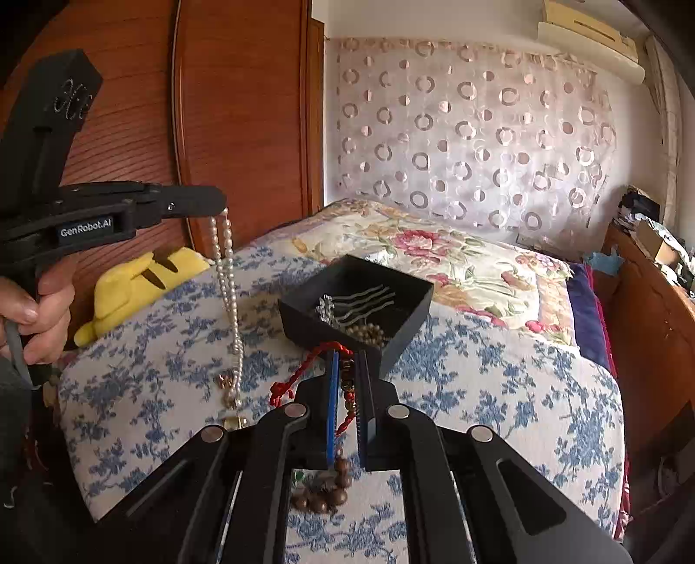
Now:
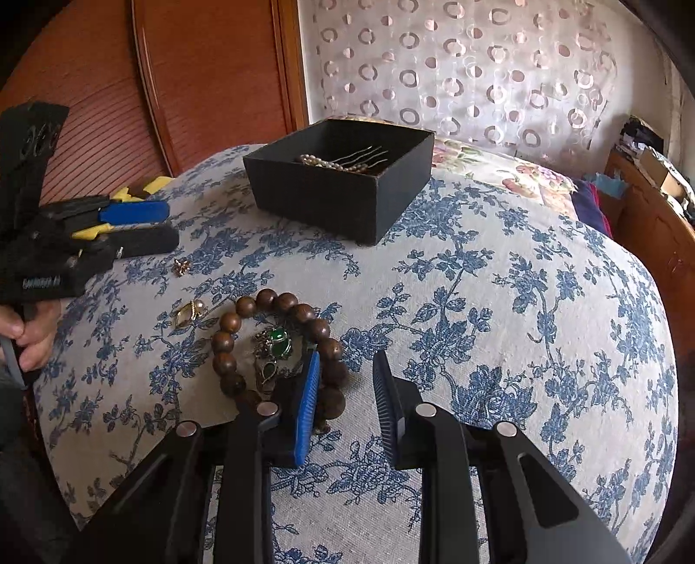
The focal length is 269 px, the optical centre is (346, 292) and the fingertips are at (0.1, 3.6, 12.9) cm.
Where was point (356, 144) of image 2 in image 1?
[368, 281]
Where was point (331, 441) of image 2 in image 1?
[338, 520]
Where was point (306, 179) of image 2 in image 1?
[325, 332]
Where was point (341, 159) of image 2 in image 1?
[355, 296]
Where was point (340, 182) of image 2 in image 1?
[353, 345]
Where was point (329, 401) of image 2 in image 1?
[339, 498]
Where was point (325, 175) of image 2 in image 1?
[341, 335]
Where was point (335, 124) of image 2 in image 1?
[352, 263]
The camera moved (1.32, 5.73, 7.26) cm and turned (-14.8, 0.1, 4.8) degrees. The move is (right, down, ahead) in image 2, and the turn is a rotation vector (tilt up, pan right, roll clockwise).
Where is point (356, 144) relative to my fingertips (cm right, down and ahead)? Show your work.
Match in image 1: (368, 281)
Lens distortion: too large to triangulate
Estimated depth ≈ 25.9 cm
Right of the camera ≈ 1.1 cm
Down from the camera ≈ -16.1 cm
From the fingertips = (right, down, depth) - fingertips = (1.1, -16.1, 25.9) - (0.1, 3.6, 12.9) = (1.0, -19.7, 13.0) cm
If I closed now, would that point be between the fingertips? no
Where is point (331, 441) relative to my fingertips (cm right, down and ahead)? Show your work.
Match in image 1: (338, 520)
Lens distortion: too large to triangulate
Estimated depth ≈ 11.1 cm
Right of the camera ≈ -0.7 cm
Down from the camera ≈ 6.9 cm
From the fingertips = (right, down, depth) - fingertips = (-0.7, 6.9, 11.1) - (0.1, 3.6, 12.9) = (-0.8, 3.3, -1.8) cm
If I closed now, would that point be between the fingertips? no
